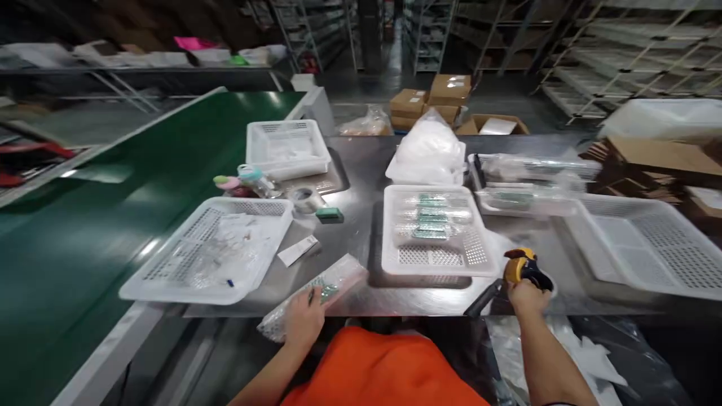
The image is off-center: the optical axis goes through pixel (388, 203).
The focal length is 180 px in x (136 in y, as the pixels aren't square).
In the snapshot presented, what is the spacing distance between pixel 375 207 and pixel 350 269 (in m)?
0.341

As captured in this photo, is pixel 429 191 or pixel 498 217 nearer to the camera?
pixel 429 191

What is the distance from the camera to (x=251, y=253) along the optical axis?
1.951ft

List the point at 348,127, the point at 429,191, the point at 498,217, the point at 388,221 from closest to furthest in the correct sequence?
the point at 388,221
the point at 429,191
the point at 498,217
the point at 348,127

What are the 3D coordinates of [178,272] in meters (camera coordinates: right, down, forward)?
(-0.631, 0.274, 0.539)

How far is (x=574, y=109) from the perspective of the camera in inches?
89.82

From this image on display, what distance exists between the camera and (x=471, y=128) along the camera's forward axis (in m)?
1.726

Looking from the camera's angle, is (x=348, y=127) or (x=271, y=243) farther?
(x=348, y=127)

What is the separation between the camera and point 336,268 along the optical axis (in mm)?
478

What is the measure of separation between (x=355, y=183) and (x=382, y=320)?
1130 mm

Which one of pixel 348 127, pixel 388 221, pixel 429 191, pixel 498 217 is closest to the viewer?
pixel 388 221

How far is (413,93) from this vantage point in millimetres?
1955

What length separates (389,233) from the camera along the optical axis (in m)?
0.547

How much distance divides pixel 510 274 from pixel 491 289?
86mm

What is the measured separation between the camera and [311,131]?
98.4 centimetres

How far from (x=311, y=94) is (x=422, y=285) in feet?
6.161

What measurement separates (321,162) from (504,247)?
87.3 cm

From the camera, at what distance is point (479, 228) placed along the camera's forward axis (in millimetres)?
567

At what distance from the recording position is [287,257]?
0.609 metres

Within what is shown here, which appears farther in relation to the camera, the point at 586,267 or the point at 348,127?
the point at 348,127

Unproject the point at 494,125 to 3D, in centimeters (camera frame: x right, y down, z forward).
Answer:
(98.0, -96.5, 163.6)

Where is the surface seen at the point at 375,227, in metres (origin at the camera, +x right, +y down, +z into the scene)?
(-0.049, 0.118, 0.699)

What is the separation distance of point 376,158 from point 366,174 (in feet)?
0.793
